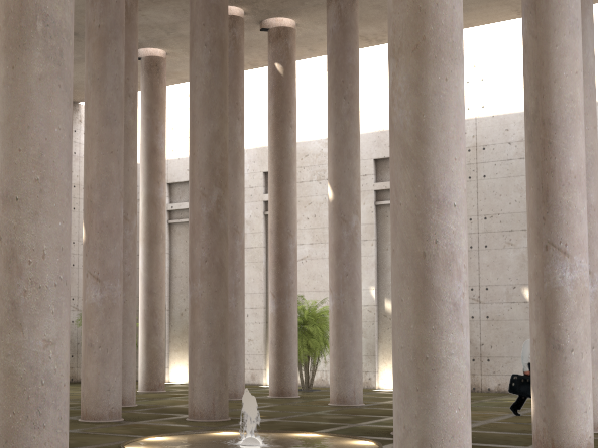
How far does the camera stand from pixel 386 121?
95.3ft

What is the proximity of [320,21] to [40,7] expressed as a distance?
17366mm

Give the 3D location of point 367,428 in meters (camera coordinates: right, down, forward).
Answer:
(1.22, 3.65, 15.88)

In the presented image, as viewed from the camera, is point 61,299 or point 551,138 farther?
point 551,138

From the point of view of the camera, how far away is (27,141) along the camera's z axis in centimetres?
870

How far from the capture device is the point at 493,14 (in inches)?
1000

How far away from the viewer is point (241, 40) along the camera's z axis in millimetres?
24423

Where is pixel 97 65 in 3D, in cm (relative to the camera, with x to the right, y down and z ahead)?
(-401, -314, 1772)

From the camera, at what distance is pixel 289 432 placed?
15.1 metres

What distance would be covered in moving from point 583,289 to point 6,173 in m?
7.86

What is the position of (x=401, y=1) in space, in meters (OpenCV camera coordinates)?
(1.08, -2.34, 9.68)

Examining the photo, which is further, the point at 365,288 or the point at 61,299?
the point at 365,288

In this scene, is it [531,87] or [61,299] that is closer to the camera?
[61,299]

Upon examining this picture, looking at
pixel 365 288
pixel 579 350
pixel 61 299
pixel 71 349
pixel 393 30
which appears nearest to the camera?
pixel 61 299

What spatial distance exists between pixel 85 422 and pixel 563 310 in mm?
9208

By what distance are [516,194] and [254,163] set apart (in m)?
9.22

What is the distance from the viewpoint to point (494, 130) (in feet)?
89.7

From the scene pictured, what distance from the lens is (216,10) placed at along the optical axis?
59.6ft

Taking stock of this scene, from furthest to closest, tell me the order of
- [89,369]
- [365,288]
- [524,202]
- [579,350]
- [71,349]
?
[71,349] > [365,288] > [524,202] > [89,369] > [579,350]

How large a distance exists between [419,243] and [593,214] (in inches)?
301

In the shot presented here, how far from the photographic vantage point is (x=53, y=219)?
8.73 meters

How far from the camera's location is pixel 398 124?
957 centimetres

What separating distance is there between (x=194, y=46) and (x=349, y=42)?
17.9ft
